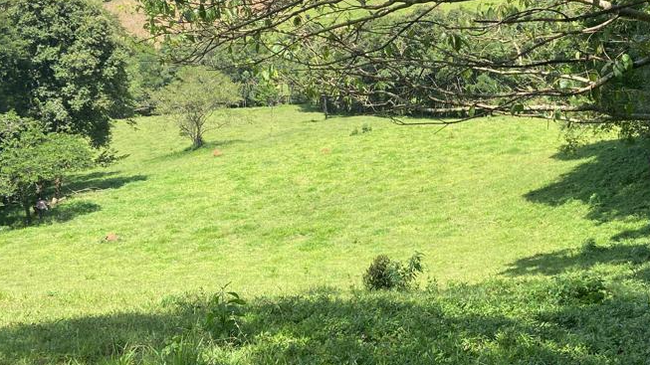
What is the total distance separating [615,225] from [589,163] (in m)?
8.24

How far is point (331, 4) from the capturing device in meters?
3.89

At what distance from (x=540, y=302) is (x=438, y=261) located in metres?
10.5

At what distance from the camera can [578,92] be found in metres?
3.98

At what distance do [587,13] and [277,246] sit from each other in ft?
66.9

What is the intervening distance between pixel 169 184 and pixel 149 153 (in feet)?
40.3

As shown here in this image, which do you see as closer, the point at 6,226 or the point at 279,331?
the point at 279,331

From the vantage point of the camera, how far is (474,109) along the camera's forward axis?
15.0 feet

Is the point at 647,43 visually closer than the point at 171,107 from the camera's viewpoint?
Yes

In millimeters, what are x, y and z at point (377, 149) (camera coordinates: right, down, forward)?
(3133, -1956, 36521)

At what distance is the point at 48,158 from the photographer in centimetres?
3105

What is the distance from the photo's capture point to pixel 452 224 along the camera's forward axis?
2315cm

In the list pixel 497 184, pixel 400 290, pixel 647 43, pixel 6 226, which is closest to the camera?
pixel 647 43

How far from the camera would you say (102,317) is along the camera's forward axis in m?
7.92

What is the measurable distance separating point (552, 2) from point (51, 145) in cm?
3104

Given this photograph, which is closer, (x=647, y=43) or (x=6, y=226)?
(x=647, y=43)

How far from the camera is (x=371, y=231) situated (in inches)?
934

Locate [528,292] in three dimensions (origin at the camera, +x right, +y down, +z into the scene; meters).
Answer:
(2.92, 1.58, 8.87)

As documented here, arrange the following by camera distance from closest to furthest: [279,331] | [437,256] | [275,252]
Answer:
[279,331]
[437,256]
[275,252]

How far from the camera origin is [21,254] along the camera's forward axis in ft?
86.3

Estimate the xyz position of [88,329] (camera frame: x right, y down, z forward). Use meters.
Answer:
(-2.48, 1.54, 6.76)

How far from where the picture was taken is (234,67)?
530 cm

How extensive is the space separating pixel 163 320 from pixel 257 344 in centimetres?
194
